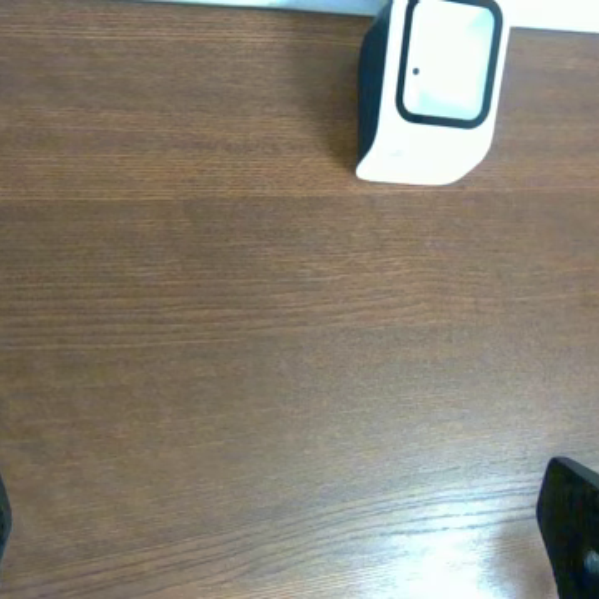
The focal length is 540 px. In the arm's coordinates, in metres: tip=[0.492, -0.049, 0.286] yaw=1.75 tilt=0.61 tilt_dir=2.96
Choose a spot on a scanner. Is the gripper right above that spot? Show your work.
Scanner: pixel (433, 87)
Where the gripper would land: (173, 393)
Gap right in the picture ≈ 0.166 m
Gap up in the picture ≈ 0.213 m
Picture right, in the arm's axes = (cos(yaw), sin(yaw)) = (cos(1.75), sin(1.75)) = (-0.178, 0.984)
Picture up, in the arm's axes = (-sin(yaw), cos(yaw)) = (-0.984, -0.178)
Move = gap right × picture right + gap up × picture up = 0.166 × (-0.178, 0.984) + 0.213 × (-0.984, -0.178) = (-0.239, 0.125) m
Goal = tip + move = (0.492, -0.049) + (-0.239, 0.125) = (0.253, 0.076) m
Distance to move = √((-0.239)² + 0.125²) = 0.270 m
Lined up (within 0.02 m)? 0.270 ≥ 0.02, so no
